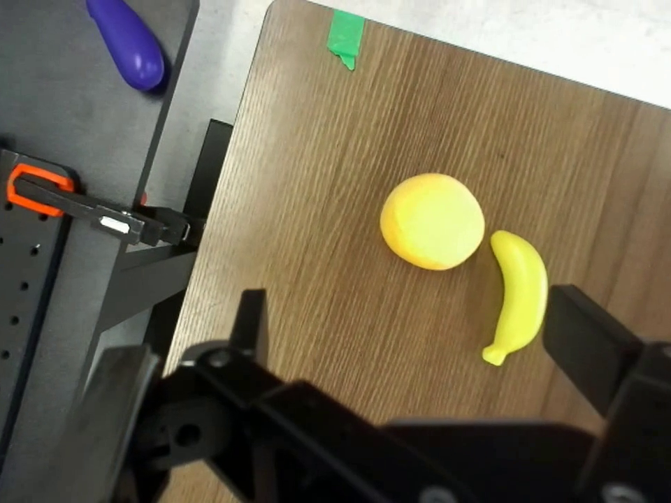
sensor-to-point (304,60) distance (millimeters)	383
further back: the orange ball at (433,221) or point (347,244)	point (347,244)
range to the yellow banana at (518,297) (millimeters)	378
